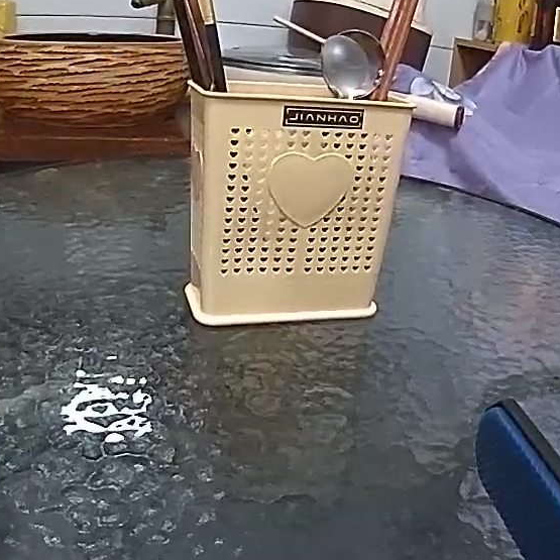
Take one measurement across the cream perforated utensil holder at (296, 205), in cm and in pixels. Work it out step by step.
Physical size ≈ 13.8 cm
Edge pixels: (190, 202), (392, 206)
Size in the image = √((392 - 190)² + (206 - 202)²) = 202 px
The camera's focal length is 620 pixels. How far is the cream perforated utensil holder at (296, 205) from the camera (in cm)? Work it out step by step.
Depth = focal length × physical size / size in the image = 620 × 13.8 / 202 = 42.4 cm
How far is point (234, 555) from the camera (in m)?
0.236
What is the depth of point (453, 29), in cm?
146.9
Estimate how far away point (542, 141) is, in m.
1.029
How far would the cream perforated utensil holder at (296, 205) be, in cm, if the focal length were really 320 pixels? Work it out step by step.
Depth = focal length × physical size / size in the image = 320 × 13.8 / 202 = 21.9 cm
